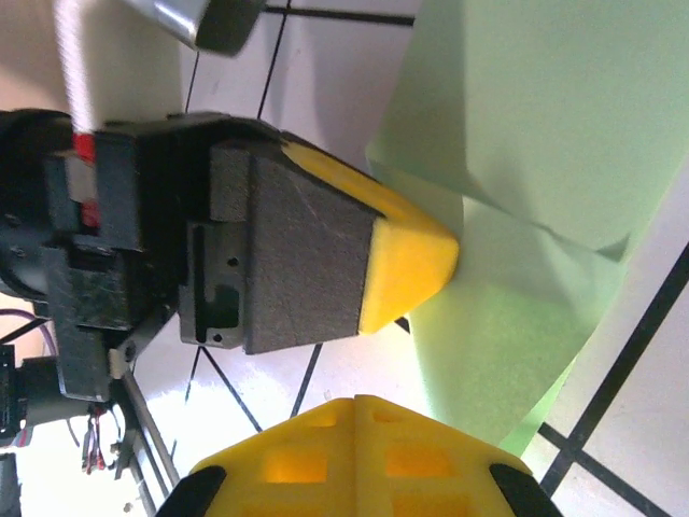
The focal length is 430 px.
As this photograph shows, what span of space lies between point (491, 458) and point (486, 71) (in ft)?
0.379

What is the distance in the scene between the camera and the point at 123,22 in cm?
9.7

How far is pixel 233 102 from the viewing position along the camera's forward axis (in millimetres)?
251

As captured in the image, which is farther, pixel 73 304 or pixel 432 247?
pixel 432 247

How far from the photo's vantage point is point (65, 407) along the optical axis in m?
0.383

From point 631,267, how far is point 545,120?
0.047 meters

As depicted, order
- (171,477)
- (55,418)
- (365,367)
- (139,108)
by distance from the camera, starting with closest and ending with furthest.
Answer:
(139,108)
(365,367)
(171,477)
(55,418)

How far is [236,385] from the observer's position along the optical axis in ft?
0.786

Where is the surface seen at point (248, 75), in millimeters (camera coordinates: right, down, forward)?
(-54, -106, 239)

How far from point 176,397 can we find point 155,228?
0.243m

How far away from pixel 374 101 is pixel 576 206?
0.089 m

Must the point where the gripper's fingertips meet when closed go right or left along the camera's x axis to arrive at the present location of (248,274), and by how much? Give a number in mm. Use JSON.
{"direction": "left", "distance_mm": 28}

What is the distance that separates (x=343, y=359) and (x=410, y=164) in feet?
0.271

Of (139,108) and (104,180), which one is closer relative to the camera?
(104,180)

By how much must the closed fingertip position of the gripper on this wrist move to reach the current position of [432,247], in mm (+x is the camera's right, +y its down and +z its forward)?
(24, -39, 31)

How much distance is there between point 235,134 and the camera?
0.123 meters

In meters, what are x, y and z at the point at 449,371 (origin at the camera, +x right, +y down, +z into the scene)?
(0.035, 0.036, 0.140)

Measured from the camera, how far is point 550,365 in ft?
0.382

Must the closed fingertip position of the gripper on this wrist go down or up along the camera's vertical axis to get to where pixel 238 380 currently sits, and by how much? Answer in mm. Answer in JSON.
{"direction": "down", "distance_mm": 32}

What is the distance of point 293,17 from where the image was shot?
20.9 centimetres

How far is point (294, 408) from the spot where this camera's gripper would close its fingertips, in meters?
0.116

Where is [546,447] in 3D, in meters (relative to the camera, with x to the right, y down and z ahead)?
(0.056, 0.051, 0.117)

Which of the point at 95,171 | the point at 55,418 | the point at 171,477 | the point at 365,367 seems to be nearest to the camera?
the point at 95,171

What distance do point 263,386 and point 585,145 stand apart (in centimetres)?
17.9

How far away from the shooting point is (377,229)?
0.109 metres

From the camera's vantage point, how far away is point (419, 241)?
119 mm

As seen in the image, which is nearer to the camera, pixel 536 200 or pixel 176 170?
pixel 176 170
